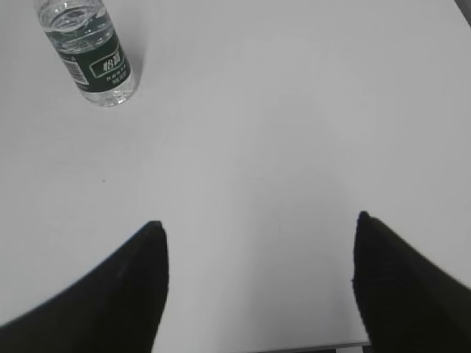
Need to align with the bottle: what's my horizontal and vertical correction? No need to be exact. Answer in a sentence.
For the TCP to aim directly at the bottle, the required in-plane correction is 0.16 m left and 0.03 m up.
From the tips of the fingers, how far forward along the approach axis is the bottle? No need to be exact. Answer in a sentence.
The axial distance from the jaws to the bottle is 0.29 m.
